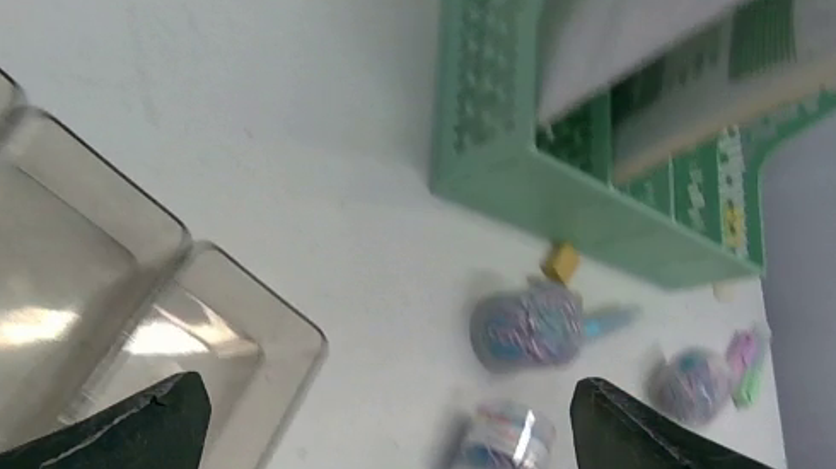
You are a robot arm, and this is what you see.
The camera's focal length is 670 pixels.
> What's the sideways correction so the jaws line up with the green file rack near (493,70)?
For the green file rack near (493,70): 0.057 m right.
> would 0.1 m of forward travel leave the gripper short of the green file rack near (493,70)
yep
